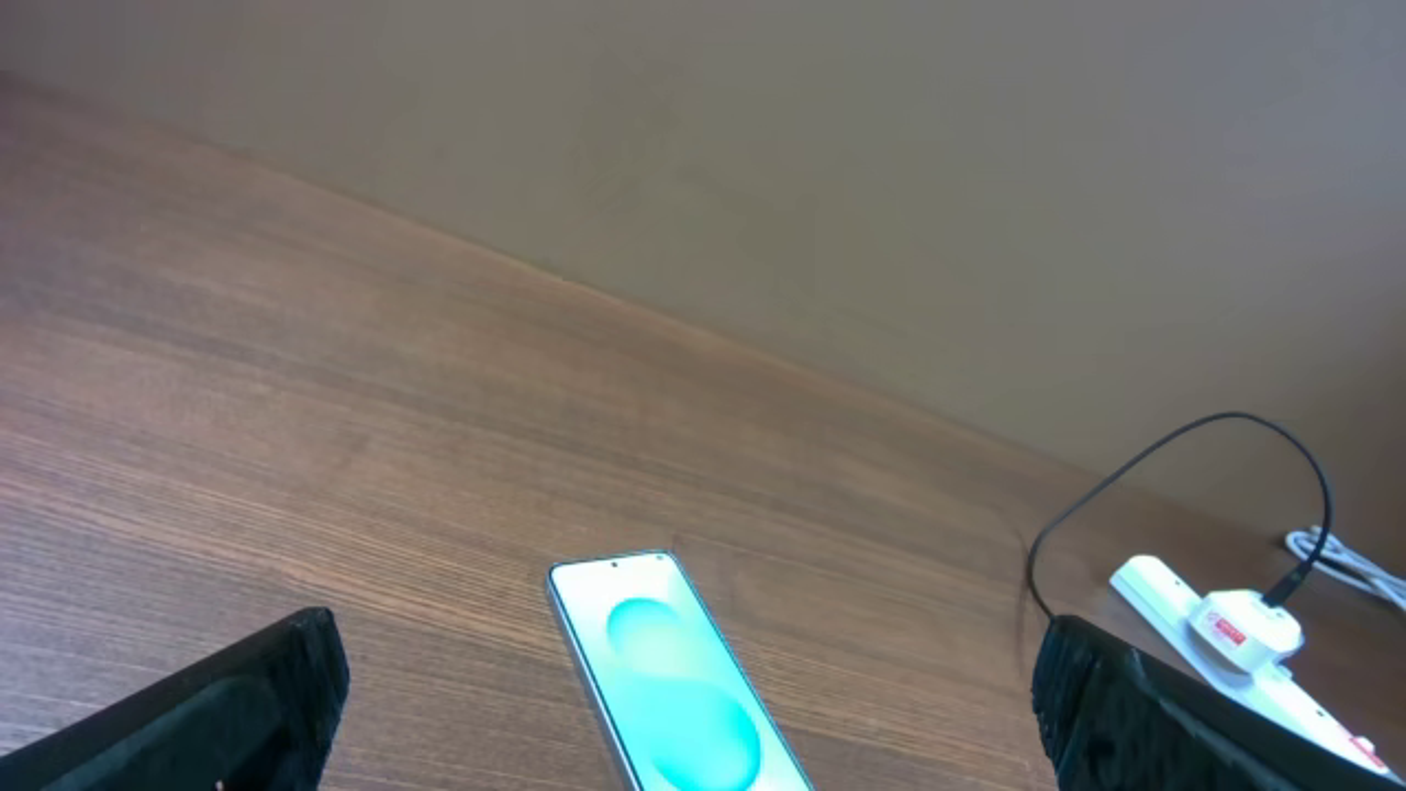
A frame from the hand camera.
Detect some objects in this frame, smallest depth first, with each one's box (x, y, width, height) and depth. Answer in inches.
smartphone: [547, 552, 264, 239]; 11.3 in
white power adapter: [1189, 591, 116, 84]; 17.9 in
white power strip: [1112, 556, 283, 222]; 20.4 in

